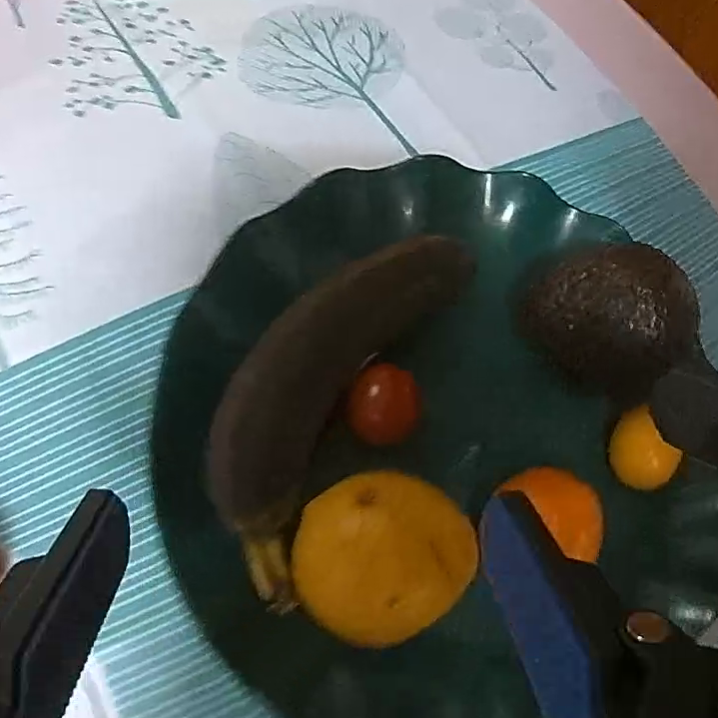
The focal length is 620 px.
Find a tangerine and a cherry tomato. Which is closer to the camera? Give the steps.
Tangerine: at (560, 512), depth ≈ 18.0 cm
Cherry tomato: at (382, 404), depth ≈ 20.0 cm
Depths: 18.0 < 20.0
Closer: tangerine
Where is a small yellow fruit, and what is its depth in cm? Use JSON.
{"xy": [642, 452], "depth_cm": 20.6}
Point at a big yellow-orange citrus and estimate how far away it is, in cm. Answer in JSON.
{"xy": [382, 555], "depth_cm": 16.0}
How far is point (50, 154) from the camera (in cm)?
26.0
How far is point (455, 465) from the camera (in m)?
0.22
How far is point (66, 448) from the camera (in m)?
0.21
